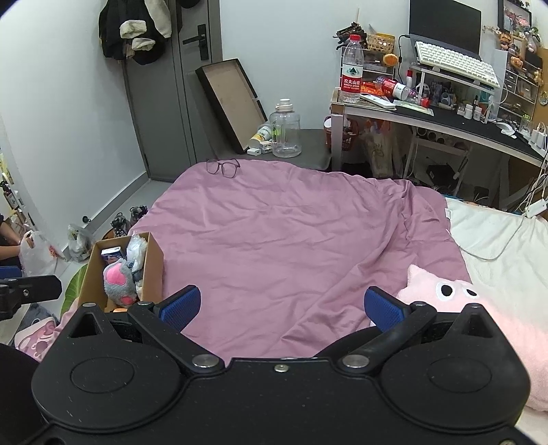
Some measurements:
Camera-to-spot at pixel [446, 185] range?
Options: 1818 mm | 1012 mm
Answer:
1012 mm
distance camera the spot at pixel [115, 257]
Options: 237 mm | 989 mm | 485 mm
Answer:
485 mm
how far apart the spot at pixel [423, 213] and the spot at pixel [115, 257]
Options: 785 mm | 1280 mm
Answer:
785 mm
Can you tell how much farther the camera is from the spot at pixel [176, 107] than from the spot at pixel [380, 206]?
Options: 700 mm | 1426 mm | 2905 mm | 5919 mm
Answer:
700 mm
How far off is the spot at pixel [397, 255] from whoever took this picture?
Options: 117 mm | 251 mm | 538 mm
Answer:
538 mm
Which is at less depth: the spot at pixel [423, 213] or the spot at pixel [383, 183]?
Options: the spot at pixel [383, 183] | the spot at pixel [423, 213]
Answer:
the spot at pixel [423, 213]
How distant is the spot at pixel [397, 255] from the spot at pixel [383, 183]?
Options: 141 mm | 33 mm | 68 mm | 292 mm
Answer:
292 mm
